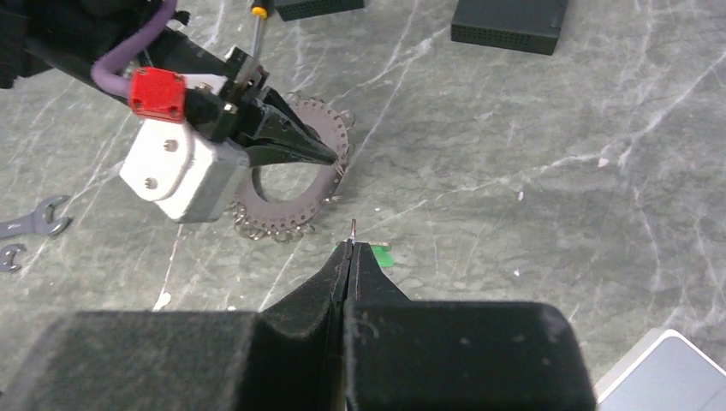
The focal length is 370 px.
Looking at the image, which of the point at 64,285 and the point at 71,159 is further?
the point at 71,159

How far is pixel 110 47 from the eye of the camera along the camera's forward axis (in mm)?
205

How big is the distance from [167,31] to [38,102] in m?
0.43

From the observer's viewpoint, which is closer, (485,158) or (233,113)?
(233,113)

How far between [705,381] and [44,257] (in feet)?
2.09

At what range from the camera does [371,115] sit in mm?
382

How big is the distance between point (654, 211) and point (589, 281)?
0.08m

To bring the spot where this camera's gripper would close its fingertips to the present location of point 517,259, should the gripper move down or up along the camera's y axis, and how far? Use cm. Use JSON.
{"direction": "down", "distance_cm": 2.8}

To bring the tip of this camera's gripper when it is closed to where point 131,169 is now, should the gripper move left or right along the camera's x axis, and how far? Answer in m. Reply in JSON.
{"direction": "left", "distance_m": 0.103}

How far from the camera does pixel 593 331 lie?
0.29 meters

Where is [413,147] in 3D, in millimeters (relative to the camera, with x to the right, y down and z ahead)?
(42, -55, 363)

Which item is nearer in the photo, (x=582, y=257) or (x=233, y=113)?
(x=233, y=113)

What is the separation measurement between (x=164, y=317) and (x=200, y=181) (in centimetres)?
14.1

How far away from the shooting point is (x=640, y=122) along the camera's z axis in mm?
322

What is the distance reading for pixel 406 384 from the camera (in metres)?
0.03

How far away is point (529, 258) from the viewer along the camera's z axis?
0.31 metres

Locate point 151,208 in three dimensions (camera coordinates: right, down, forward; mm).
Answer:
(-245, 5, 414)

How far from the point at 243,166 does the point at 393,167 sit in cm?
20.3

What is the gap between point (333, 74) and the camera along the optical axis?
15.96 inches

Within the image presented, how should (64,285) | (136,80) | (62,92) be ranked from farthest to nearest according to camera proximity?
(62,92) > (64,285) > (136,80)

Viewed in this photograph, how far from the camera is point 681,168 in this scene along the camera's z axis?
30.5cm

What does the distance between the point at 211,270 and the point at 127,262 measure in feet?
0.35

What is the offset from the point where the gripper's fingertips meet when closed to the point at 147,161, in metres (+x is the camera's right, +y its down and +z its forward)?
(-0.094, -0.038, 0.016)

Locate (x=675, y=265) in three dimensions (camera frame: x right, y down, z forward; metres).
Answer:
(0.240, 0.049, 0.289)

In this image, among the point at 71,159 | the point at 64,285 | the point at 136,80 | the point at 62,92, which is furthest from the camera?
the point at 62,92

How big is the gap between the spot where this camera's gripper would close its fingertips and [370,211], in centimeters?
20.7

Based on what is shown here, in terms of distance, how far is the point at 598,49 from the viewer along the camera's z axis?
34.7cm
